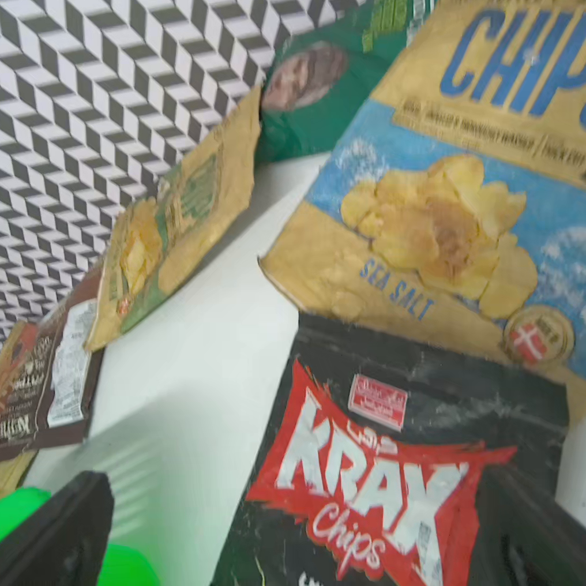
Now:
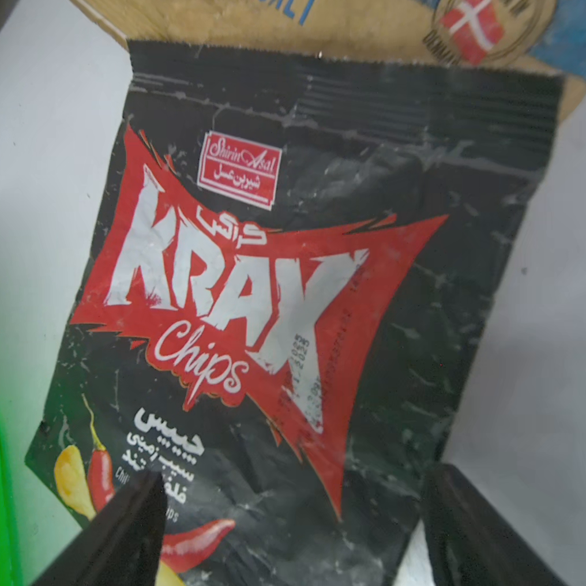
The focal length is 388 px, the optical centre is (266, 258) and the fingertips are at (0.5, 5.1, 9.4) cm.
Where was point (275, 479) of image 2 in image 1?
out of view
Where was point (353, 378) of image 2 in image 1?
[465, 562]
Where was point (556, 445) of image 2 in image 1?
out of view
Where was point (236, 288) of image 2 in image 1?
[375, 482]
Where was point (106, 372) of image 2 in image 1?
[276, 541]
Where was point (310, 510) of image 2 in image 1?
out of view
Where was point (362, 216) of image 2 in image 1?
[462, 441]
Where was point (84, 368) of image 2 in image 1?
[257, 536]
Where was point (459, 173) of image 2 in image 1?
[520, 422]
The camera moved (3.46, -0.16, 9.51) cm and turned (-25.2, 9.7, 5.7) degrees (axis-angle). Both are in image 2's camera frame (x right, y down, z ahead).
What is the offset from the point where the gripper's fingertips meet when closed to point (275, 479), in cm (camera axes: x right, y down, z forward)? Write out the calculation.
Same point in image 1: out of view, so can't triangulate
Estimated depth ≈ 12.0 cm
Right of the camera ≈ 0.3 cm
Down from the camera ≈ 6.4 cm
From the fingertips = (right, down, depth) - fingertips = (0.3, 6.4, 12.0) - (0.5, 5.1, 9.4) = (-0.2, 1.3, 2.6) cm
Between the fingers? no
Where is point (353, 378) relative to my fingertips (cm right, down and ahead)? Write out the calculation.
Same point in image 1: (465, 562)
Lens distortion: small, but non-square pixels can throw off triangulation
Estimated depth ≈ 11.1 cm
Right of the camera ≈ 2.5 cm
Down from the camera ≈ 3.2 cm
From the fingertips = (right, down, depth) - fingertips = (2.5, 3.2, 11.1) - (0.5, 5.1, 9.4) = (2.0, -1.9, 1.7) cm
Between the fingers? no
